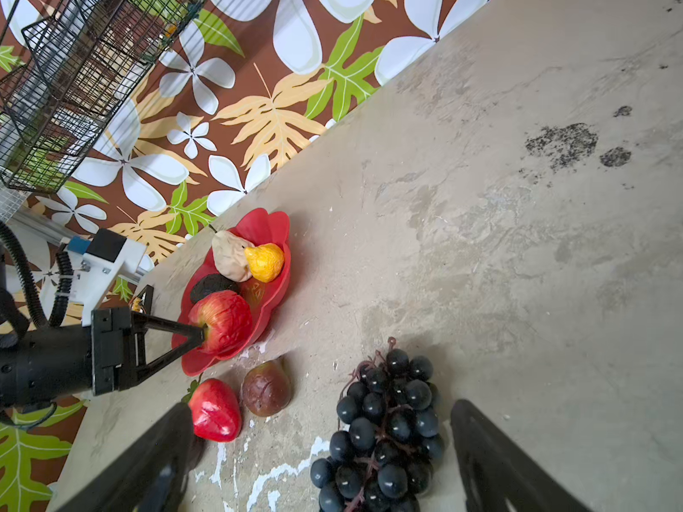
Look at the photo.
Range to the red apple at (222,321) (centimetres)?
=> approximately 32.1 centimeters
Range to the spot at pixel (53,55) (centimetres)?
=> approximately 43.3 centimeters
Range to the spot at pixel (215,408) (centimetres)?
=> approximately 32.5 centimeters
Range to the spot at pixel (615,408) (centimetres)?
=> approximately 18.6 centimeters
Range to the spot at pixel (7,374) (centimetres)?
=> approximately 19.6 centimeters
